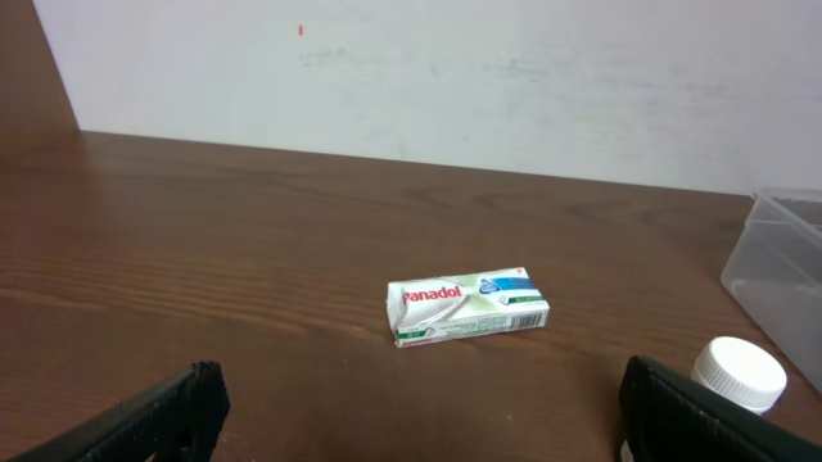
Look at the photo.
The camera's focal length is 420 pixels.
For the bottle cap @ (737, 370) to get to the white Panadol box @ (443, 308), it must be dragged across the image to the left.
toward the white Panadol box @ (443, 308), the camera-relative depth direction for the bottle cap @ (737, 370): farther
